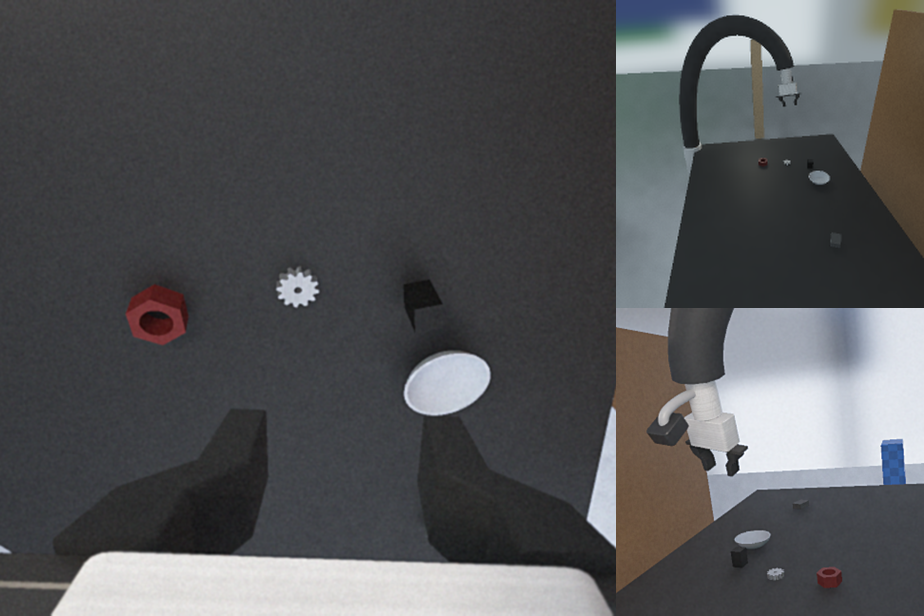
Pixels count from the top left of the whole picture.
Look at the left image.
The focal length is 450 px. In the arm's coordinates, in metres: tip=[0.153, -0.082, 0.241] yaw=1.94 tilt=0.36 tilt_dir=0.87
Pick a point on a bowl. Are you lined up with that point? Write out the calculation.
Bowl: at (447, 383)
Where the gripper would land: (291, 148)
Offset right in the image ≈ 0.146 m
Offset up in the image ≈ -0.240 m
Image right, in the arm's axes = (cos(yaw), sin(yaw)) = (cos(1.94), sin(1.94)) = (-0.361, 0.933)
Image up, in the arm's axes = (-sin(yaw), cos(yaw)) = (-0.933, -0.361)
Move = offset right × image right + offset up × image up = 0.146 × (-0.361, 0.933) + (-0.240) × (-0.933, -0.361) = (0.171, 0.223) m
New position = tip + move = (0.153, -0.082) + (0.171, 0.223) = (0.324, 0.141) m
Distance to move = √(0.171² + 0.223²) = 0.281 m
Lined up (within 0.02 m)? 0.281 ≥ 0.02, so no
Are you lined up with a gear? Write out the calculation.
Gear: at (296, 287)
Where the gripper would land: (291, 148)
Offset right in the image ≈ -0.001 m
Offset up in the image ≈ -0.105 m
Image right, in the arm's axes = (cos(yaw), sin(yaw)) = (cos(1.94), sin(1.94)) = (-0.361, 0.933)
Image up, in the arm's axes = (-sin(yaw), cos(yaw)) = (-0.933, -0.361)
Move = offset right × image right + offset up × image up = -0.001 × (-0.361, 0.933) + (-0.105) × (-0.933, -0.361) = (0.098, 0.037) m
New position = tip + move = (0.153, -0.082) + (0.098, 0.037) = (0.251, -0.045) m
Distance to move = √(0.098² + 0.037²) = 0.105 m
Lined up (within 0.02 m)? 0.105 ≥ 0.02, so no
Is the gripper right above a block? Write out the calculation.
Block: at (423, 306)
Where the gripper would land: (291, 148)
Offset right in the image ≈ 0.096 m
Offset up in the image ≈ -0.114 m
Image right, in the arm's axes = (cos(yaw), sin(yaw)) = (cos(1.94), sin(1.94)) = (-0.361, 0.933)
Image up, in the arm's axes = (-sin(yaw), cos(yaw)) = (-0.933, -0.361)
Move = offset right × image right + offset up × image up = 0.096 × (-0.361, 0.933) + (-0.114) × (-0.933, -0.361) = (0.072, 0.131) m
New position = tip + move = (0.153, -0.082) + (0.072, 0.131) = (0.225, 0.049) m
Distance to move = √(0.072² + 0.131²) = 0.149 m
Lined up (within 0.02 m)? 0.149 ≥ 0.02, so no
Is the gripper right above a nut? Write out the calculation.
Nut: at (152, 324)
Where the gripper would land: (291, 148)
Offset right in the image ≈ -0.116 m
Offset up in the image ≈ -0.132 m
Image right, in the arm's axes = (cos(yaw), sin(yaw)) = (cos(1.94), sin(1.94)) = (-0.361, 0.933)
Image up, in the arm's axes = (-sin(yaw), cos(yaw)) = (-0.933, -0.361)
Move = offset right × image right + offset up × image up = -0.116 × (-0.361, 0.933) + (-0.132) × (-0.933, -0.361) = (0.165, -0.061) m
New position = tip + move = (0.153, -0.082) + (0.165, -0.061) = (0.318, -0.143) m
Distance to move = √(0.165² + (-0.061)²) = 0.176 m
Lined up (within 0.02 m)? 0.176 ≥ 0.02, so no
